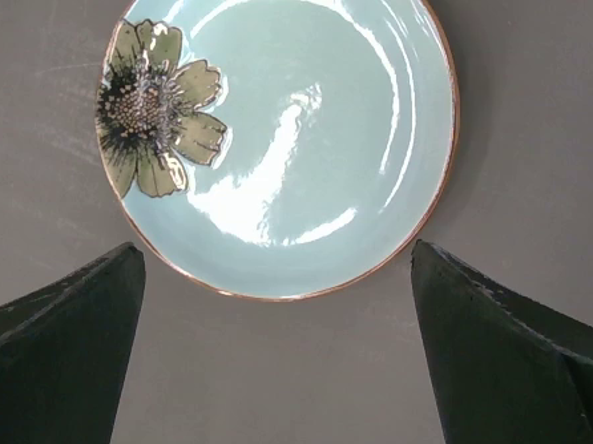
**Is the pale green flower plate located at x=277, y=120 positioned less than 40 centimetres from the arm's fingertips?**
Yes

